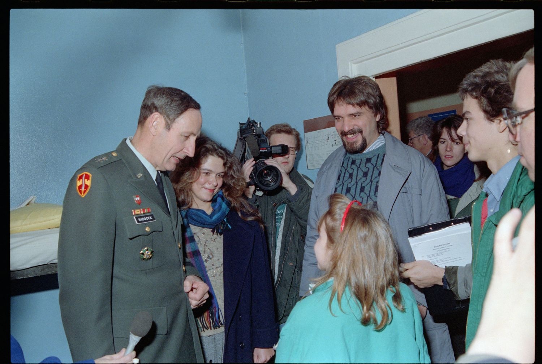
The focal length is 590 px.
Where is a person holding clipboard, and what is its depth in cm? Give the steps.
Position in the image: (494, 191)
Opposite edges: (466, 347), (500, 59)
Apparent span = √((500 − 466)² + (347 − 59)²) = 290 px
Actual span ≈ 85.1 cm
Depth = focal length × actual span / apparent span = 590 × 85.1 / 290 = 173.1 cm
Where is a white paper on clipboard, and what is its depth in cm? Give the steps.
Position in the image: (444, 246)
Opposite edges: (412, 249), (470, 243)
Apparent span = √((470 − 412)² + (249 − 243)²) = 58 px
Actual span ≈ 18.7 cm
Depth = focal length × actual span / apparent span = 590 × 18.7 / 58 = 190.2 cm
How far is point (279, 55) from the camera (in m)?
2.44
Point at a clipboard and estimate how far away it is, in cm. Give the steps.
Position in the image: (437, 292)
Opposite edges: (435, 222), (447, 319)
Apparent span = √((447 − 435)² + (319 − 222)²) = 98 px
Actual span ≈ 31.7 cm
Depth = focal length × actual span / apparent span = 590 × 31.7 / 98 = 190.8 cm
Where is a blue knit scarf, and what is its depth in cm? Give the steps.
Position in the image: (196, 255)
Opposite edges: (207, 328), (213, 196)
Apparent span = √((213 − 207)² + (328 − 196)²) = 132 px
Actual span ≈ 48.8 cm
Depth = focal length × actual span / apparent span = 590 × 48.8 / 132 = 218.1 cm
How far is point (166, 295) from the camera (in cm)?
170.8
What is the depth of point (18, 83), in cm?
186.1
